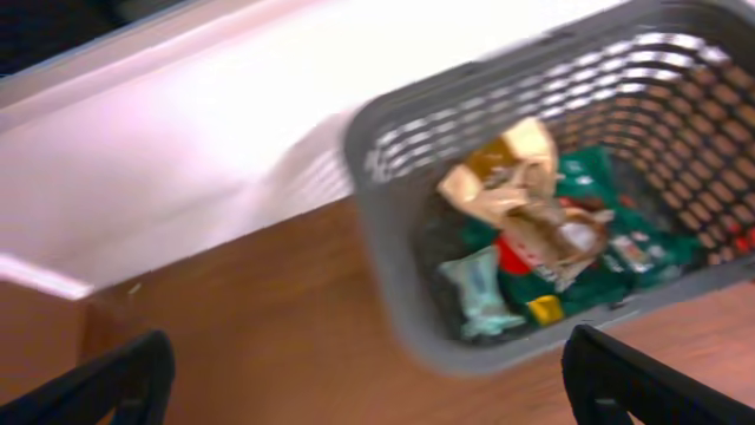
From the fingertips, the distance to the basket seen at 378,224 comes to 27 centimetres.
